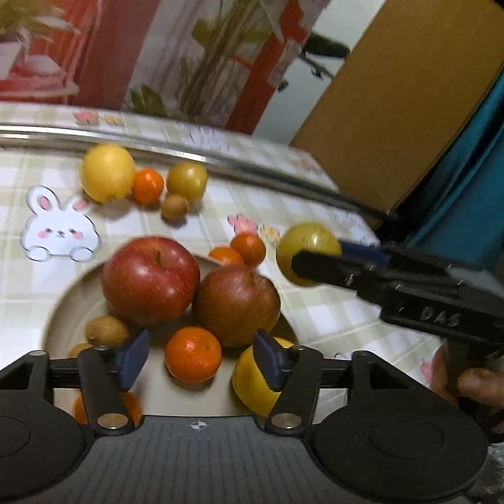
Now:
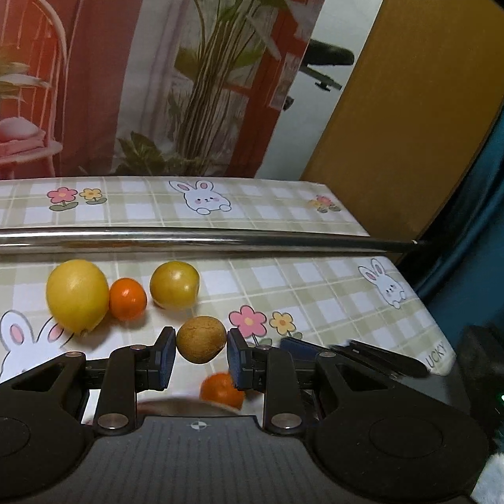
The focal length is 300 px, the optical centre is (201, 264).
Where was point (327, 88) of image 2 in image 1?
[321, 74]
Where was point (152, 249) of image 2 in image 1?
[167, 161]
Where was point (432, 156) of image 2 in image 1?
[408, 139]
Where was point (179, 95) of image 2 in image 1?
[191, 59]
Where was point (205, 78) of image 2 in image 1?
[216, 47]
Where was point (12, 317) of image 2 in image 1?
[40, 190]
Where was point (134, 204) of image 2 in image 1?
[149, 132]
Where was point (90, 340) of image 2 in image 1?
[110, 213]
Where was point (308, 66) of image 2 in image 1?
[306, 54]
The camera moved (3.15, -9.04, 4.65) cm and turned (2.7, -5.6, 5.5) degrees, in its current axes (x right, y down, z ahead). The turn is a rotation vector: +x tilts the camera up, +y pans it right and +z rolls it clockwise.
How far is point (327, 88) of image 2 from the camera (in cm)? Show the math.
Same point in image 1: (321, 74)
Lens distortion: too large to triangulate
Depth by eye ≈ 73.4 cm
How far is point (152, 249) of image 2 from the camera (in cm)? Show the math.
Same point in image 1: (167, 161)
Lens distortion: too large to triangulate
Depth by eye ≈ 30.5 cm
